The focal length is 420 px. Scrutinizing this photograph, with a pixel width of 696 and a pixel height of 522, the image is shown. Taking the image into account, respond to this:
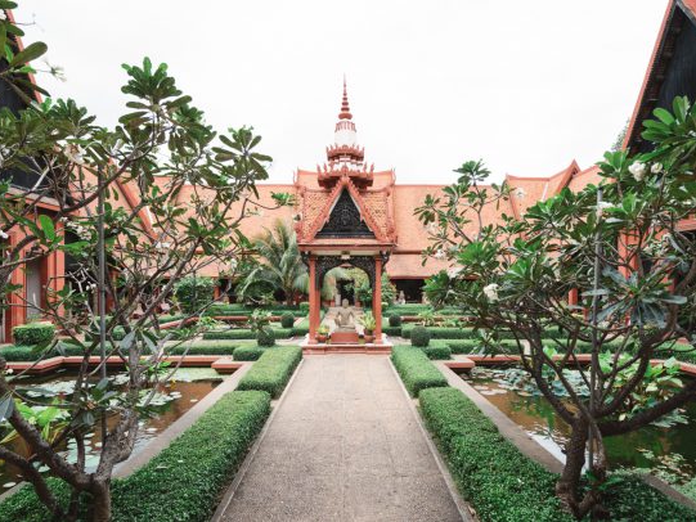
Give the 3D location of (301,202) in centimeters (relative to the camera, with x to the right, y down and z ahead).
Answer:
(-159, -199, 1418)

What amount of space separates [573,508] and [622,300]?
1.92 metres

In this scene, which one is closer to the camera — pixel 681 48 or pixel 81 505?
pixel 81 505

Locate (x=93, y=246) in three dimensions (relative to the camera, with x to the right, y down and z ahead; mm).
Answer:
(-2060, -120, 3339)

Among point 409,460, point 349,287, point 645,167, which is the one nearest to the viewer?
point 645,167

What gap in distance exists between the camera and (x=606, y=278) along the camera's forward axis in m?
3.47

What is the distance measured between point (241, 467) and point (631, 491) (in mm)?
3933

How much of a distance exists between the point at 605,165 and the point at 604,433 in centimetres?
224

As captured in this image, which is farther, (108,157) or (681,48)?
(681,48)

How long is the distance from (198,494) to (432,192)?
24557 millimetres

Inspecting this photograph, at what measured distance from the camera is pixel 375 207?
13.9m

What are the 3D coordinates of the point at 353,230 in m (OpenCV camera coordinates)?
(0.14, -0.91, 12.56)

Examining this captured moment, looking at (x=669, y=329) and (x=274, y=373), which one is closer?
(x=669, y=329)

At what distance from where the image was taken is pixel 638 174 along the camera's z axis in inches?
113

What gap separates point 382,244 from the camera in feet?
40.3

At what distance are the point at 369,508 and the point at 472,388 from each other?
4.83 metres

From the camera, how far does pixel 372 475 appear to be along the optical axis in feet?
15.5

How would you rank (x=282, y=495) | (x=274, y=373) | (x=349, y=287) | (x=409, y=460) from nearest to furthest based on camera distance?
(x=282, y=495), (x=409, y=460), (x=274, y=373), (x=349, y=287)

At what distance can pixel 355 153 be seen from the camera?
1816cm

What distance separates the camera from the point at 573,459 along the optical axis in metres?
3.71

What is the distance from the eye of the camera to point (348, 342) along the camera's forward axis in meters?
12.5

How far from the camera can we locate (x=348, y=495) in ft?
14.1

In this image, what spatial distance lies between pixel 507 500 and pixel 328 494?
1.76 meters
